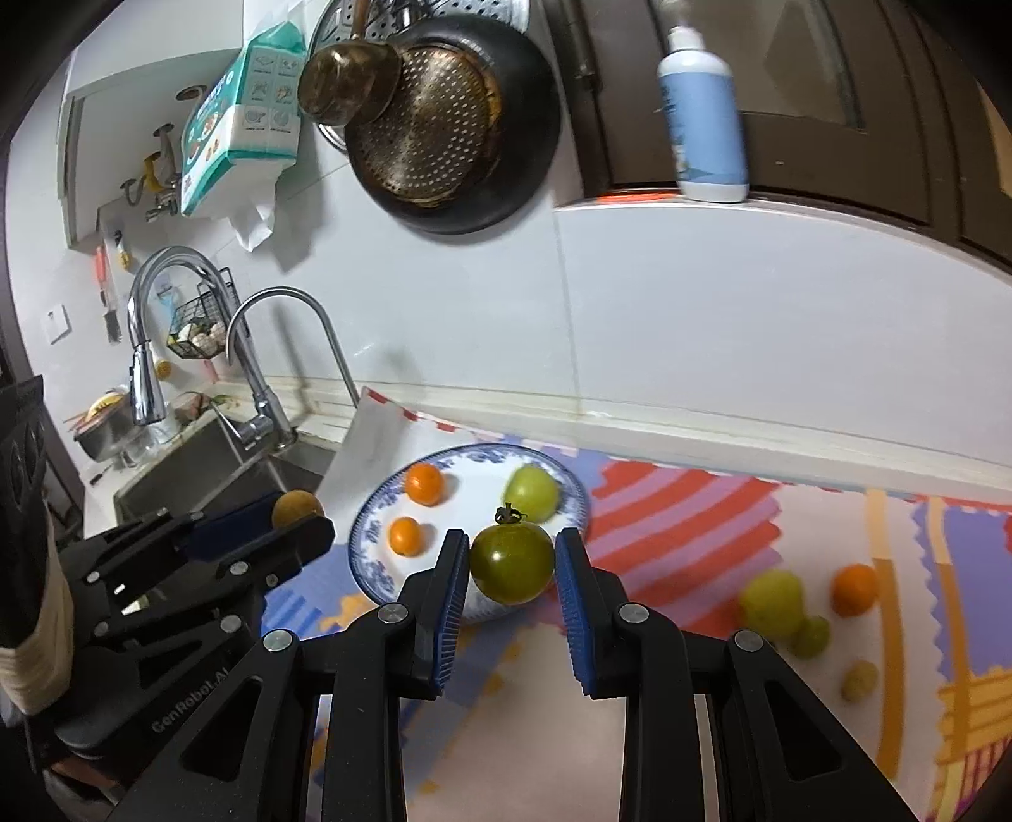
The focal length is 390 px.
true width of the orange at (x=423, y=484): 0.039 m
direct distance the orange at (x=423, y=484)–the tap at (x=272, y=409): 0.374 m
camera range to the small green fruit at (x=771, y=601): 0.186 m
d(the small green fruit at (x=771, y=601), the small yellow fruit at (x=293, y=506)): 0.269 m
